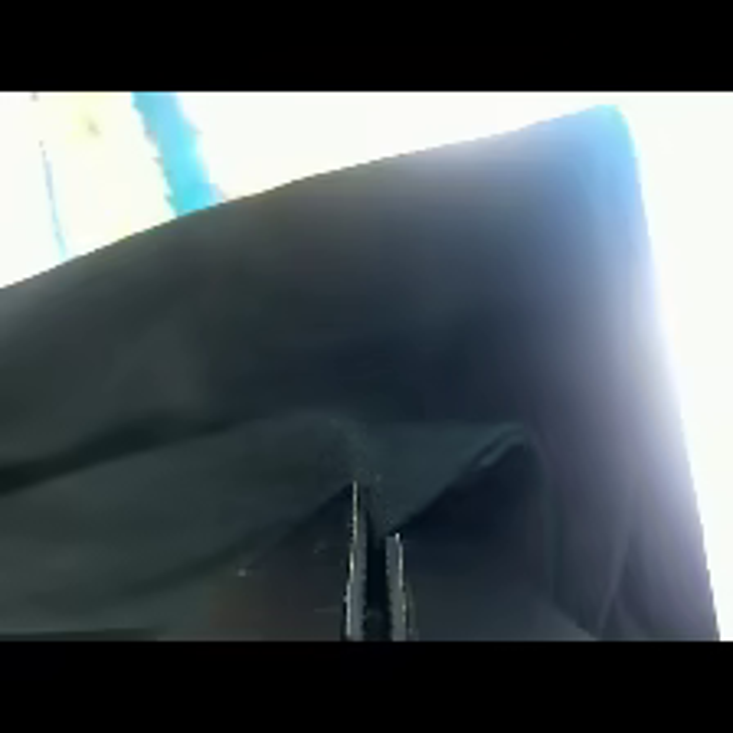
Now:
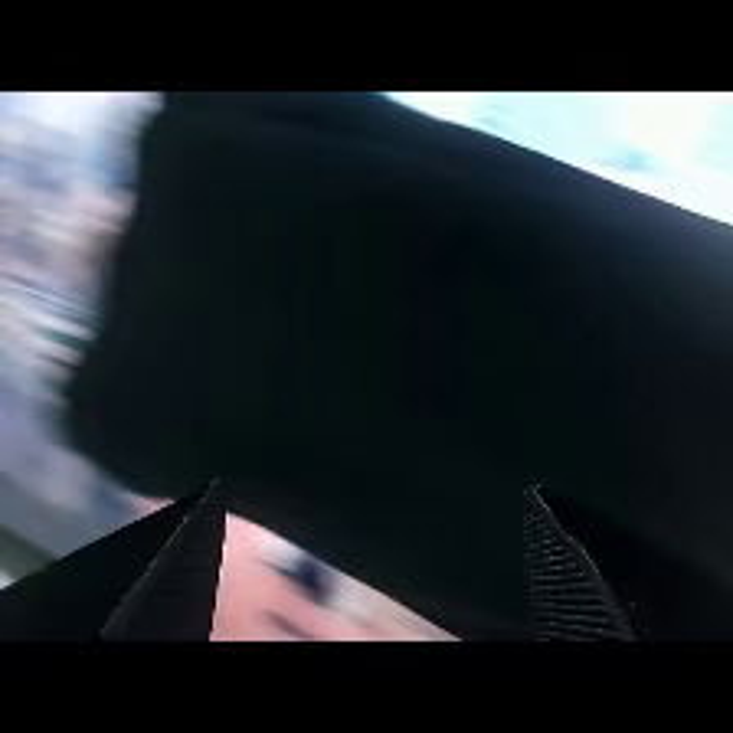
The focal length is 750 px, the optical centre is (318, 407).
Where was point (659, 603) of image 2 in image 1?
on the gripper
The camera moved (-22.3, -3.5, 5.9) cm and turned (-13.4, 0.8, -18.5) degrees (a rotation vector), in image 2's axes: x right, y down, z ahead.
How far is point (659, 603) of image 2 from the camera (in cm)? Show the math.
In image 1: it moves with the camera, so can't triangulate
Depth ≈ 10.5 cm
